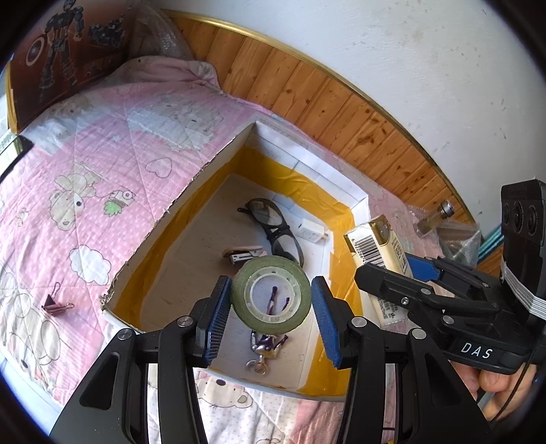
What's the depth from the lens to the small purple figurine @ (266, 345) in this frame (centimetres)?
It's about 22.6 cm away.
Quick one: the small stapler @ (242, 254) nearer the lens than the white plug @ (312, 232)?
Yep
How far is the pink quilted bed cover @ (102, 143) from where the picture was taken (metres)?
Maybe 0.278 m.
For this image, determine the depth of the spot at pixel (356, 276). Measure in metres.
That's 0.128 m.
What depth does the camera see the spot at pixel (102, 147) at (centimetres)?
Around 27.4 cm.
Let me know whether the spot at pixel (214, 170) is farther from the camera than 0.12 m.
Yep
